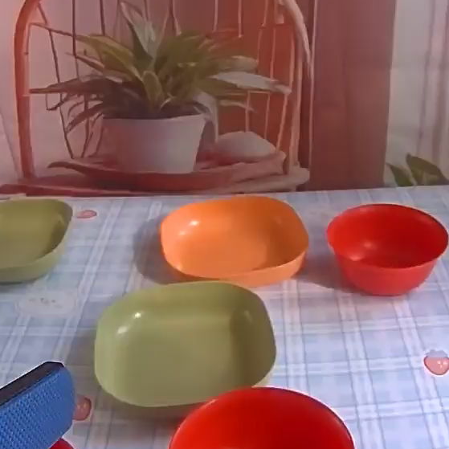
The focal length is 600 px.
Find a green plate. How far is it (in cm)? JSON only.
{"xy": [177, 343], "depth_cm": 52.2}
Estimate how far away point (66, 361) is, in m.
0.51
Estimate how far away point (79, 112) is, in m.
0.82
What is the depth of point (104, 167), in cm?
86.3
